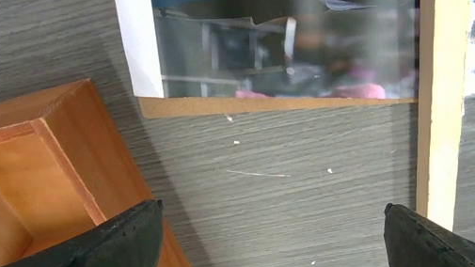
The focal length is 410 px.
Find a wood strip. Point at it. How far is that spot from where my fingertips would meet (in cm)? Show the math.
Where the fingertips would meet: pixel (272, 208), depth ~ 14.9 cm
Wood strip: pixel (452, 23), depth ~ 16.9 cm
Ahead = object depth - fingertip depth = 16.9 - 14.9 = 2.0 cm
Right of the fingertips ~ 7.5 cm
Down from the fingertips ~ -7.5 cm
Total distance = sqrt(ahead**2 + right**2 + down**2) = sqrt(2.0**2 + 7.5**2 + (-7.5)**2) = 10.8 cm
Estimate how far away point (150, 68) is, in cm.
19.9
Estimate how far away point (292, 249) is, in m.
0.27
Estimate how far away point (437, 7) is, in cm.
16.6
